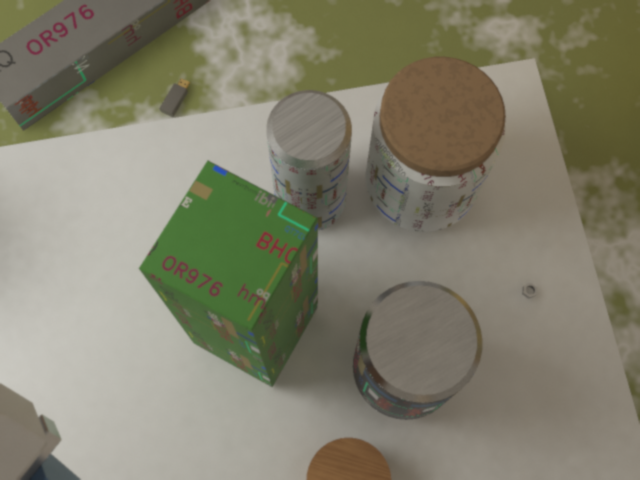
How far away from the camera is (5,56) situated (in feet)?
2.153

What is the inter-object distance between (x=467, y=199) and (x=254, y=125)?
0.597ft

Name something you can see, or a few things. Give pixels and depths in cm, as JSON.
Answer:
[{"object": "jar", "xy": [433, 142], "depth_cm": 54.8}, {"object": "can", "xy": [416, 349], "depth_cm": 52.1}]

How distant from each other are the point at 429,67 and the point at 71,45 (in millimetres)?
277

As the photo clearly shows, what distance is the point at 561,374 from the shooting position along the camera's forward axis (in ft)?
2.057

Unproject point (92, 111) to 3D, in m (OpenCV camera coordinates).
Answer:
(-0.178, -0.101, 0.687)

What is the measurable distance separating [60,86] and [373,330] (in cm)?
32.1

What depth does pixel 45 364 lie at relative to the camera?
24.71 inches

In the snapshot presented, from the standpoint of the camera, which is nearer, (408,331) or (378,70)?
(408,331)

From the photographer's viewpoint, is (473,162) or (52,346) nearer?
(473,162)

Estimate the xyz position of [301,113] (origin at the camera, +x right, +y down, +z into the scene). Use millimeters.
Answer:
(-11, -78, 540)

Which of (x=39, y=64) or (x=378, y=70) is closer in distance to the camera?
(x=39, y=64)

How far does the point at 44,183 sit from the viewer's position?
668mm

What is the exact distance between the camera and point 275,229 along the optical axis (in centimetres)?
44.1

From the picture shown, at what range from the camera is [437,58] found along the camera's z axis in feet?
1.854

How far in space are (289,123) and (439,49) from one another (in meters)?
0.218

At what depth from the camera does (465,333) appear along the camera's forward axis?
524 millimetres

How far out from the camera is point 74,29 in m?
0.663
